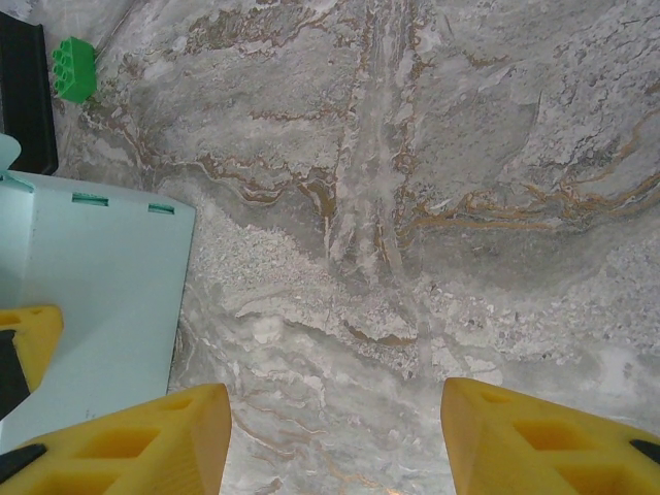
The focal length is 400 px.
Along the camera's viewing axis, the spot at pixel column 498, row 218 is 17 centimetres out.
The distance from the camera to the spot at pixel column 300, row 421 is 22 centimetres.
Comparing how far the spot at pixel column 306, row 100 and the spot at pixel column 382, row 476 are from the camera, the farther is the spot at pixel column 306, row 100.
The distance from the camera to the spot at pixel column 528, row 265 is 16 centimetres.
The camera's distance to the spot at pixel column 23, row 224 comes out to 20 centimetres.
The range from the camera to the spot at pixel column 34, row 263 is 20 centimetres.
